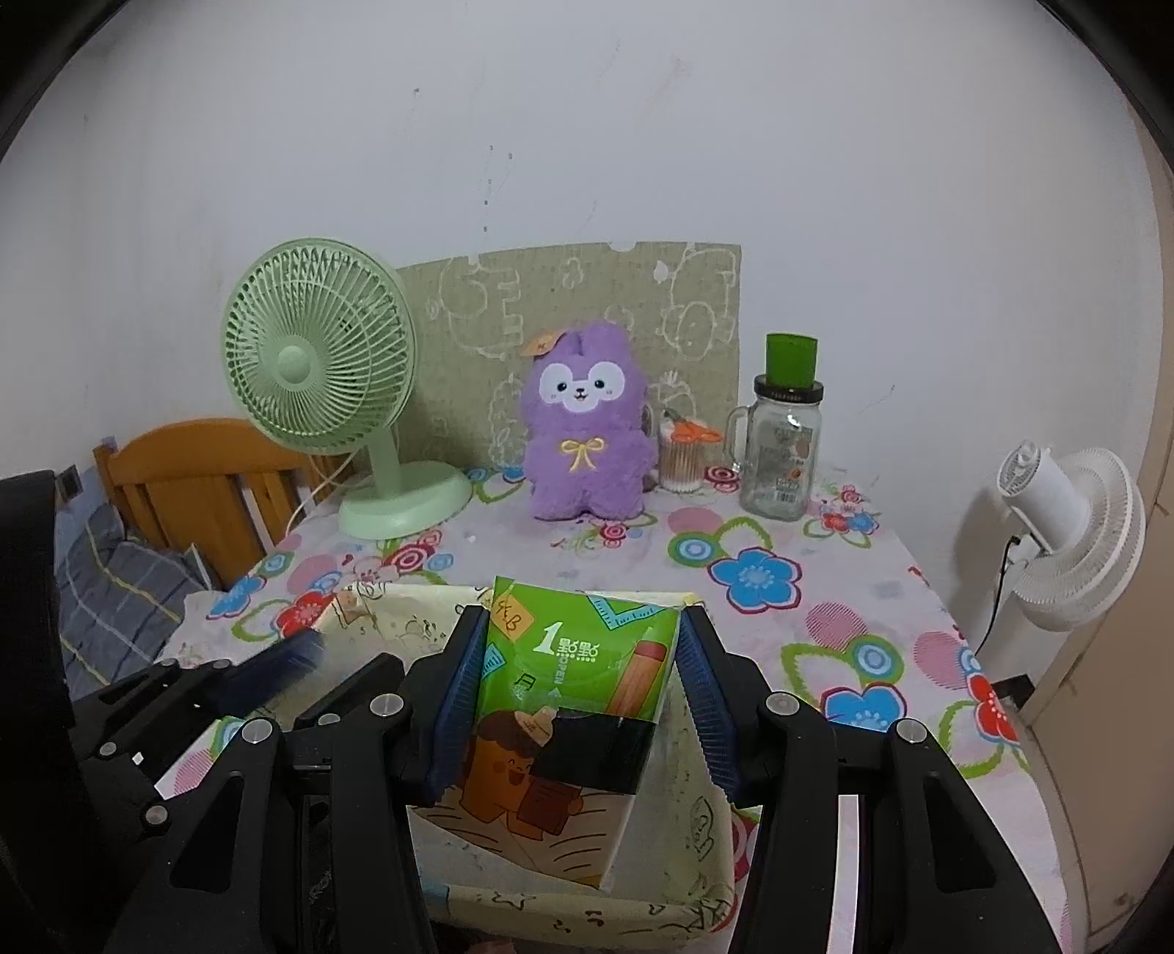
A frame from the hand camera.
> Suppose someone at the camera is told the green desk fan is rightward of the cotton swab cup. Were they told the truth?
no
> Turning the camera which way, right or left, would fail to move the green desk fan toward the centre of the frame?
right
